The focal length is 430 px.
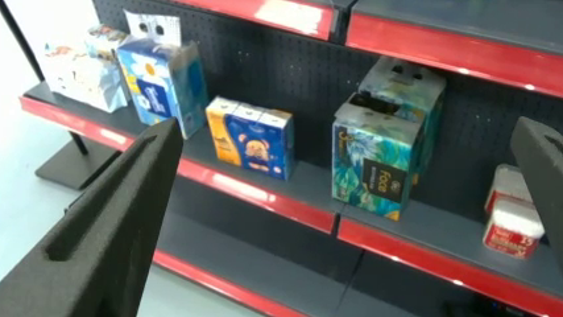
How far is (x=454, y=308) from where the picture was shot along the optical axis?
3.329 feet

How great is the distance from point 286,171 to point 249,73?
0.985ft

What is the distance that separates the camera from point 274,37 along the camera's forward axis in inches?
36.28

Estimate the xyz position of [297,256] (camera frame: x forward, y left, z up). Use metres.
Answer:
(1.148, -0.045, -0.261)

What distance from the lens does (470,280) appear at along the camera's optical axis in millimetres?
697

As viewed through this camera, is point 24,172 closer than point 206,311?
No

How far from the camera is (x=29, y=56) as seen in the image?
4.458 ft

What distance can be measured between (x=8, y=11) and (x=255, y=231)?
0.93 meters

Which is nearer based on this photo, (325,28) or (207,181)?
(325,28)

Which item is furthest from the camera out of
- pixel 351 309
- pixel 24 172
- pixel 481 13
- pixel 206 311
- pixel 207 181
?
pixel 24 172

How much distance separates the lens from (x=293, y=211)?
83.0 cm

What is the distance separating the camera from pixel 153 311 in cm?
120.8

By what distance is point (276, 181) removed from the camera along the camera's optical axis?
2.803ft

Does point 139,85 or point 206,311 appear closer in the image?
point 139,85

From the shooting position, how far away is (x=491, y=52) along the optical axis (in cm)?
44.8

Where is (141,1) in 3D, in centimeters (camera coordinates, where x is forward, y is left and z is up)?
(105.8, 33.3, 37.6)

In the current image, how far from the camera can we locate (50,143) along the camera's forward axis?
173.6 centimetres

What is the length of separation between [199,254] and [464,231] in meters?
0.70

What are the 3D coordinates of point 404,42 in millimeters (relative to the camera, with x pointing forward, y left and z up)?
(489, -144, 134)

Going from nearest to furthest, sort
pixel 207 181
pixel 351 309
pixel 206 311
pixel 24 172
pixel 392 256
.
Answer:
1. pixel 392 256
2. pixel 207 181
3. pixel 351 309
4. pixel 206 311
5. pixel 24 172

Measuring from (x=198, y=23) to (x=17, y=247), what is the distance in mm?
943

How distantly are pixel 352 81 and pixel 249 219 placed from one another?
0.54 meters

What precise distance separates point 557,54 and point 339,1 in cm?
25.1
